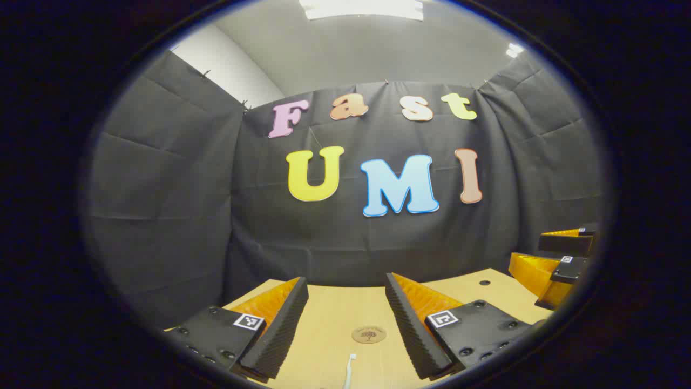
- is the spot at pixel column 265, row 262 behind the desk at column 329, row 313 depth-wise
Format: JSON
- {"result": true}
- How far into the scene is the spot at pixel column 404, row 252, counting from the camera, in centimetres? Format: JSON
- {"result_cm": 83.8}
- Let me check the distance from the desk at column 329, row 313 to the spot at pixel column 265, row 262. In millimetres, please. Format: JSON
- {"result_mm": 613}
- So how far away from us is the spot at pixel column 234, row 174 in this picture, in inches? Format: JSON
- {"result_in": 38.9}
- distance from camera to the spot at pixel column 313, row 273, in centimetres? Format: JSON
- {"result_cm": 88.6}
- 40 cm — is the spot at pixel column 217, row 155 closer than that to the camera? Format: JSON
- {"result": false}
